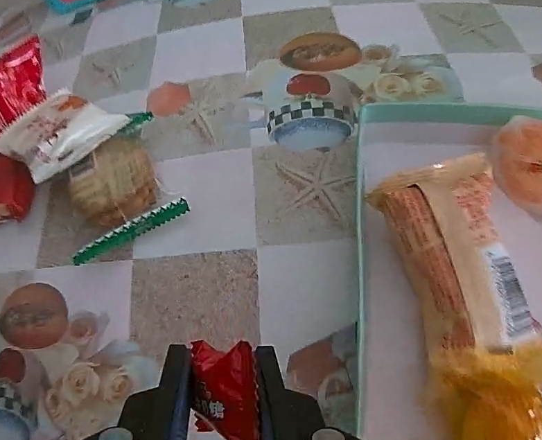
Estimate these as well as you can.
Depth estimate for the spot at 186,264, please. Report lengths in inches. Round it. 8 inches
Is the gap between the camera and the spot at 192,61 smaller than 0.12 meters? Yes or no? no
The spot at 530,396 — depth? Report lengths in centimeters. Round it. 12 centimeters
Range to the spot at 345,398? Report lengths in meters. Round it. 0.17 meters
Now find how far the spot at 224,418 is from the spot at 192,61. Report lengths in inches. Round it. 10 inches
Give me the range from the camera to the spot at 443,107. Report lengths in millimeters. 201 millimeters
